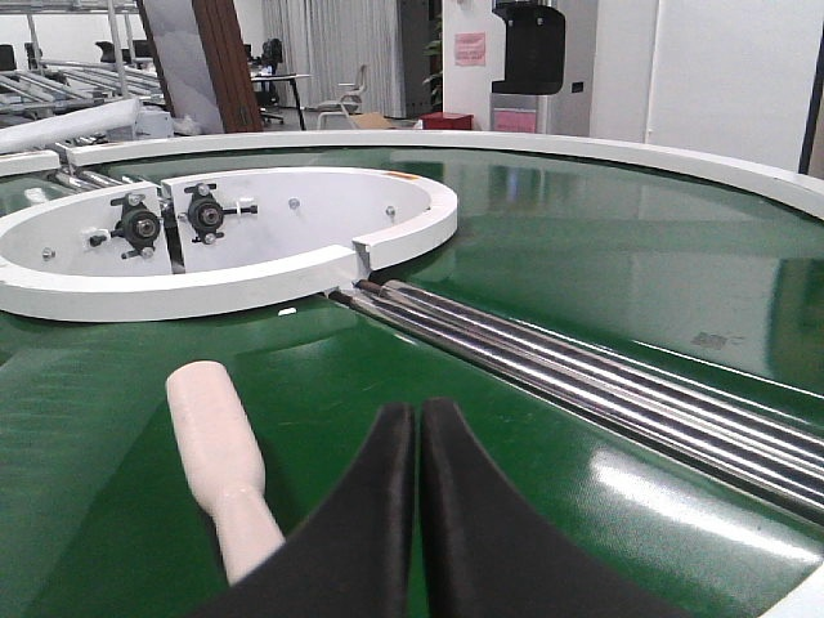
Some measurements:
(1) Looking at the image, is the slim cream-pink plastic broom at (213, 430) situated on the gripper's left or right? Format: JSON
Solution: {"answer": "left"}
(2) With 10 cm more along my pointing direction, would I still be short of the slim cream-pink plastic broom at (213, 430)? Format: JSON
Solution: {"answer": true}
